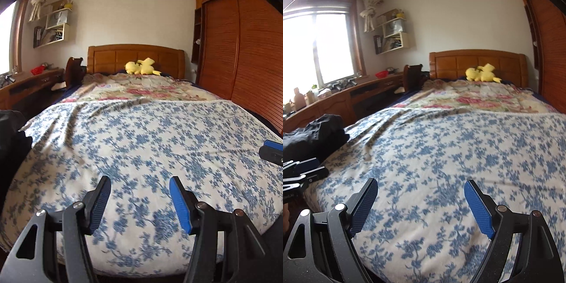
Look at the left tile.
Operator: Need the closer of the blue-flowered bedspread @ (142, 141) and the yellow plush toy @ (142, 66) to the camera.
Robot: The blue-flowered bedspread is closer to the camera.
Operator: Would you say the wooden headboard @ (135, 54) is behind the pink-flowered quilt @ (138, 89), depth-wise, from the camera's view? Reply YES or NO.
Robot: YES
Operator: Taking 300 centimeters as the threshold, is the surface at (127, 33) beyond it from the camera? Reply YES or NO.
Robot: NO
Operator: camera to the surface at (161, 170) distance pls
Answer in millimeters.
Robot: Its depth is about 341 millimeters.
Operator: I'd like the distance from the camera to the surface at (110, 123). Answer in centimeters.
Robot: Approximately 54.6 centimeters.
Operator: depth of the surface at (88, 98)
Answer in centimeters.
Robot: Roughly 84.4 centimeters.
